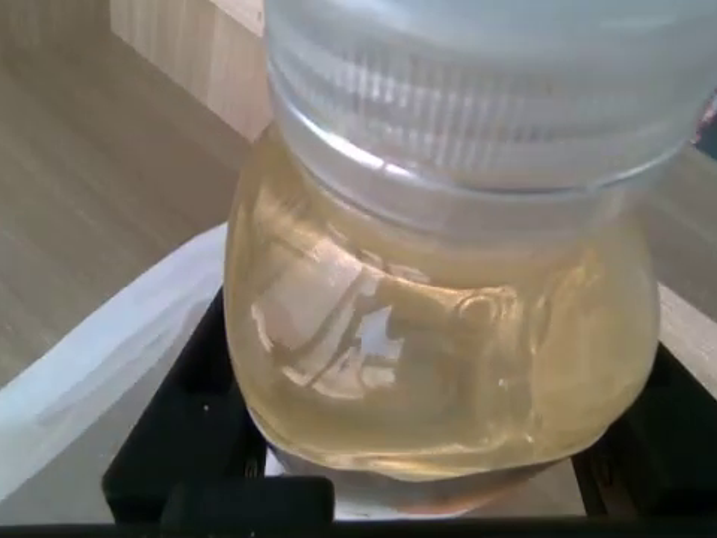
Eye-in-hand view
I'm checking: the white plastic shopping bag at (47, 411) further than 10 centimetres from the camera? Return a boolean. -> true
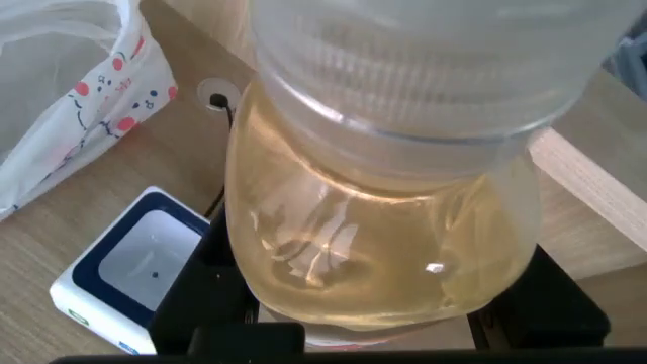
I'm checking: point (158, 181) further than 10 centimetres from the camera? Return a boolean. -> true
